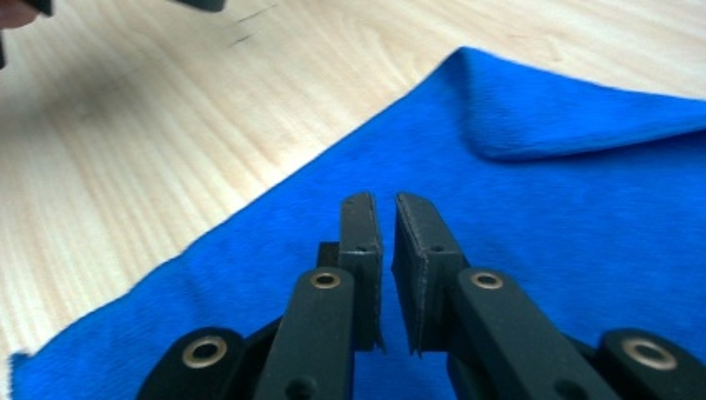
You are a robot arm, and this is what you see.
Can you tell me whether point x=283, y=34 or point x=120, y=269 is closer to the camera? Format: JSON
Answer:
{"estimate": "point x=120, y=269"}
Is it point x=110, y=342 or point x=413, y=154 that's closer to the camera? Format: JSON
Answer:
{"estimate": "point x=110, y=342"}
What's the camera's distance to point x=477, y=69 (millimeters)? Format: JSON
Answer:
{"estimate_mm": 163}
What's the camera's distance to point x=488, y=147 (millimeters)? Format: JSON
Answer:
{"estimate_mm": 156}
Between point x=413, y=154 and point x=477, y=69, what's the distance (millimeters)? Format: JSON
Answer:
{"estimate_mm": 48}
